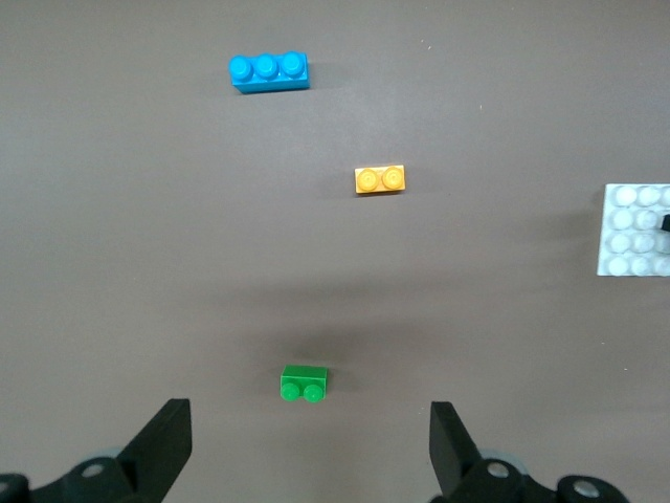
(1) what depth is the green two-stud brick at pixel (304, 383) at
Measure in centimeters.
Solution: 57.0
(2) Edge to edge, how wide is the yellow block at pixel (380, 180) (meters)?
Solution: 0.034
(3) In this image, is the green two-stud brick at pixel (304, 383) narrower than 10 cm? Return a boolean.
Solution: True
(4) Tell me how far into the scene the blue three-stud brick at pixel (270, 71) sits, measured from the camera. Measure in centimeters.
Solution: 49.0
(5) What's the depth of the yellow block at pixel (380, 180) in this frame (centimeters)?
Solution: 51.9
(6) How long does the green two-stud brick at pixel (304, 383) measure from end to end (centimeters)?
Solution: 6.4
